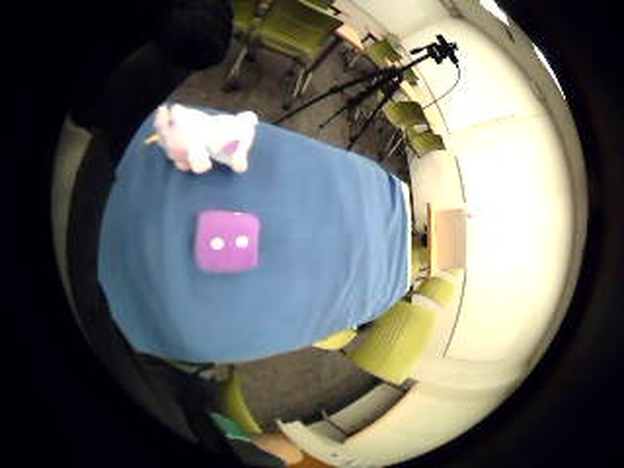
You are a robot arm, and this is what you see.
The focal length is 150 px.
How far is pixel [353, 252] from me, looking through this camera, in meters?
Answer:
0.342 m, roughly.
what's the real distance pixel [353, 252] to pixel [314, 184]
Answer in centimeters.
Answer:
Roughly 18.1 cm.
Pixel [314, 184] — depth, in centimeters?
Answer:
Around 29.4 cm.
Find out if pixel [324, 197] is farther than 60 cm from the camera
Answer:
no
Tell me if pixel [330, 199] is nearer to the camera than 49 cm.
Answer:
yes
